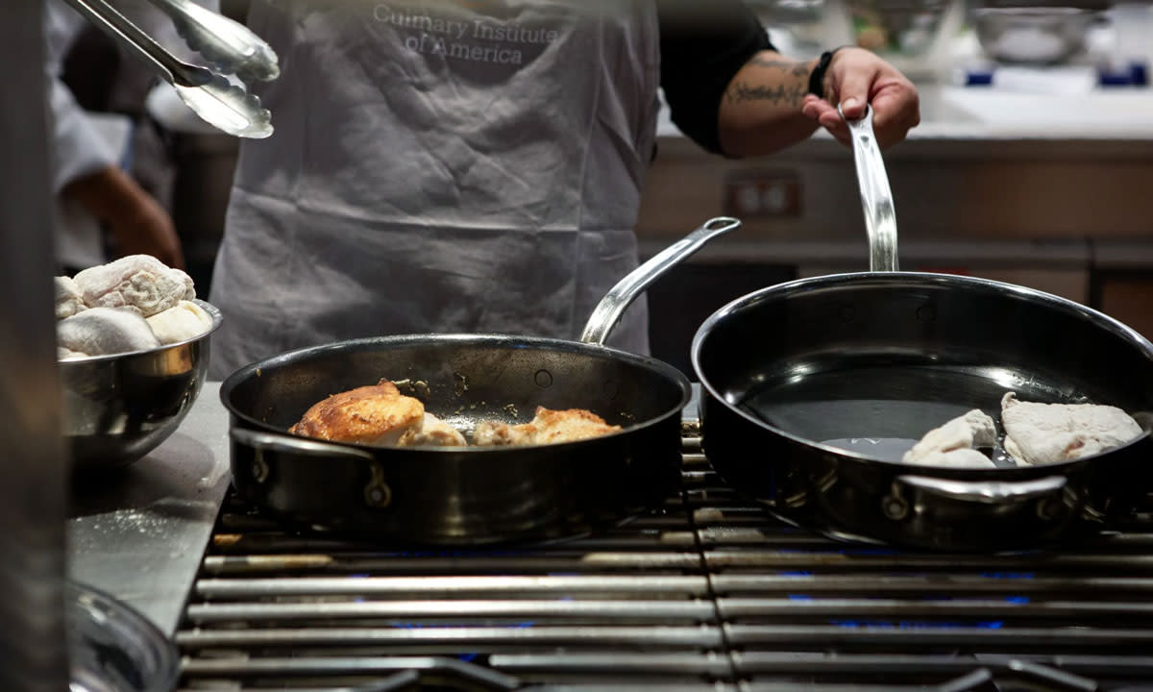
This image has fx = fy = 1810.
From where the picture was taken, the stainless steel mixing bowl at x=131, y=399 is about 1.21 meters away.
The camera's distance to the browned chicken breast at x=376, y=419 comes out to 1.21 meters.
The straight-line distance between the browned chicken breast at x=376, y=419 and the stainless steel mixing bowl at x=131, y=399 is 0.17 meters.
